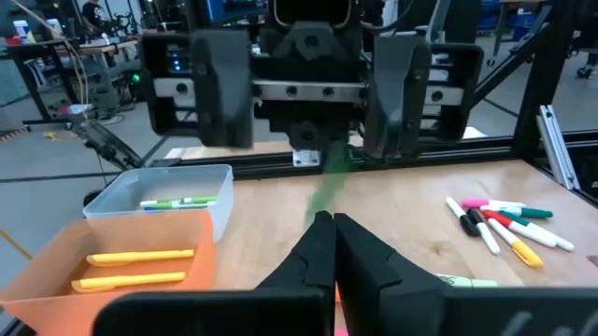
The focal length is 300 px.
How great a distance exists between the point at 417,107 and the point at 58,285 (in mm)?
420

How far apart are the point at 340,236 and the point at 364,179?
1.568 feet

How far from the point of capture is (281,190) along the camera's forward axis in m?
0.539

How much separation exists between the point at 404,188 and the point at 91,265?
480mm

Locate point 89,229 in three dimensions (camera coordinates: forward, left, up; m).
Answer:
(0.389, 0.276, -0.076)

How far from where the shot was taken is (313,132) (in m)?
0.190

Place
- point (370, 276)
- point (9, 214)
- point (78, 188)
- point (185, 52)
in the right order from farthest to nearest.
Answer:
point (78, 188)
point (9, 214)
point (185, 52)
point (370, 276)

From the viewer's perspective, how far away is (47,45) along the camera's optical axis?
334.1 cm

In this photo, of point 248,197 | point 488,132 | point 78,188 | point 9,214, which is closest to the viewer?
point 248,197

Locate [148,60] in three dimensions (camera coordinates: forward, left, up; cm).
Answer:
(16.0, 8.2, 5.9)

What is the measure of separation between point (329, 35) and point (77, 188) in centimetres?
281.0

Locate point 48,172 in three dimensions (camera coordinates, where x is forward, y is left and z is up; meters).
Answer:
(2.620, 2.219, -0.012)

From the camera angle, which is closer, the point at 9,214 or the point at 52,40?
the point at 9,214

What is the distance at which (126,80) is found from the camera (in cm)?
432.1

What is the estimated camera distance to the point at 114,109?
3.916 m

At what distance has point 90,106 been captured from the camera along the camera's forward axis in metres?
3.628

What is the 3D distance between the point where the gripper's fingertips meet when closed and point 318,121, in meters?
0.091

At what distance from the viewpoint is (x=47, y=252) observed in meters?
0.338

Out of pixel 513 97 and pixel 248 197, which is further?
pixel 513 97

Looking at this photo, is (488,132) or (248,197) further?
(488,132)

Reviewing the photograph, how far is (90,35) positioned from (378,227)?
4742 millimetres

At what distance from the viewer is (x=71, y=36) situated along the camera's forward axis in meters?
3.550

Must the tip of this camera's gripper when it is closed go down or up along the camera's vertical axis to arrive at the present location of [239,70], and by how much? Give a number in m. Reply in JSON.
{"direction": "up", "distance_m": 0.068}

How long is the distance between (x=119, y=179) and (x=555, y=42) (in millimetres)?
733

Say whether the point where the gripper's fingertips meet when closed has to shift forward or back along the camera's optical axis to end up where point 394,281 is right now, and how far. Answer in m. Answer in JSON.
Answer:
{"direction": "back", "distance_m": 0.050}

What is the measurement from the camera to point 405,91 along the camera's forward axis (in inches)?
6.03

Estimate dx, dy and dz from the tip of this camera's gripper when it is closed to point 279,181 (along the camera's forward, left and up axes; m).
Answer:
(0.460, 0.051, -0.001)
